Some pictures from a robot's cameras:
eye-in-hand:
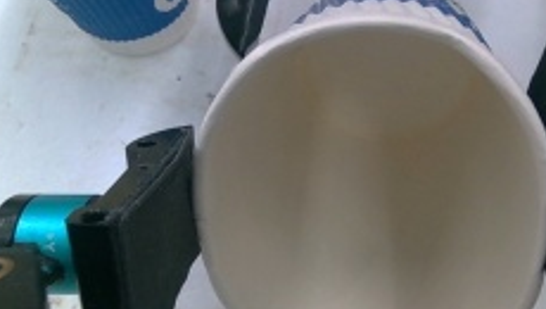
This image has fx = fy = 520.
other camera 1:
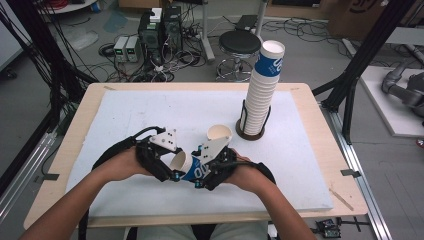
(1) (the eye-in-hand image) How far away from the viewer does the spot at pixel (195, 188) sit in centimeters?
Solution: I'd estimate 9.5 cm.
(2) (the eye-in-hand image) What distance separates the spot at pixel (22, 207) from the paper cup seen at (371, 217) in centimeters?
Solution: I get 7.4 cm.
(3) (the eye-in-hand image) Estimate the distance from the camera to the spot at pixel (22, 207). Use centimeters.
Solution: 8.7 cm or so.
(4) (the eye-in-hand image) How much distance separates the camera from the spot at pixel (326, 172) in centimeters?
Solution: About 13.1 cm from the camera.
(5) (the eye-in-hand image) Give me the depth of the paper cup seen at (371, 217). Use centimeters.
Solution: 12.3 cm or so.
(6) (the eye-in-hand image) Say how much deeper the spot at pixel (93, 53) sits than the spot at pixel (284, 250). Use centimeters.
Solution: That's about 14.7 cm.
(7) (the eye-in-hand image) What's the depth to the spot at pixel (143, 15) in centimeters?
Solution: Close to 22.0 cm.
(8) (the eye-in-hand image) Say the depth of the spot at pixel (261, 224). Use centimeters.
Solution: Its depth is about 10.7 cm.
